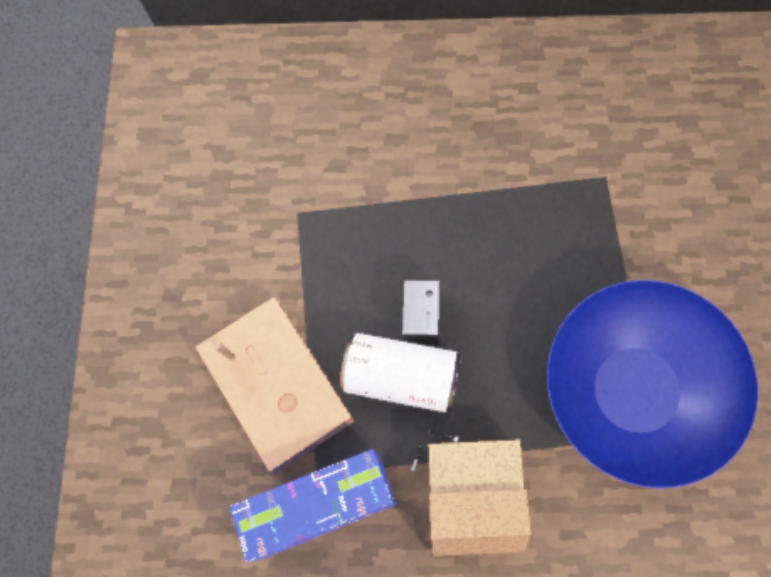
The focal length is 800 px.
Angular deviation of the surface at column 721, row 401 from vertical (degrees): 47°
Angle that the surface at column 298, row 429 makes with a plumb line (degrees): 90°
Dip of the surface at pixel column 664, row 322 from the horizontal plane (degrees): 40°
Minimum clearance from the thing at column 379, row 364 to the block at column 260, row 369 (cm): 0.8 cm
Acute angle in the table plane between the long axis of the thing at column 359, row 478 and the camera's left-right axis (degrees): 21°
